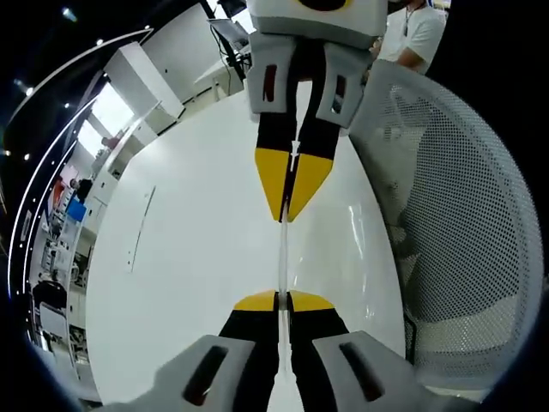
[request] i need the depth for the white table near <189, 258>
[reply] Approx. 0.305 meters.
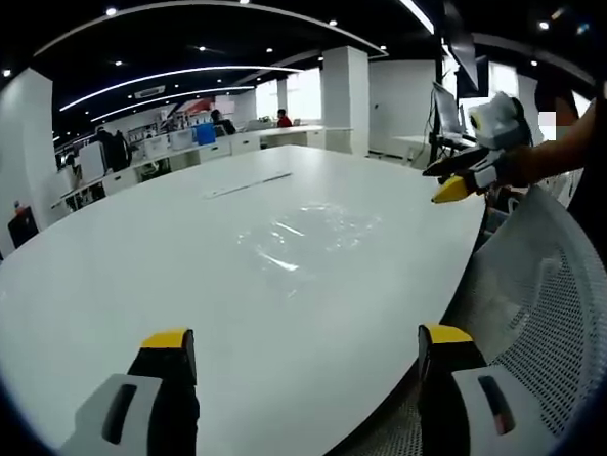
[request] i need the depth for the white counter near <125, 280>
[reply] Approx. 0.265 meters.
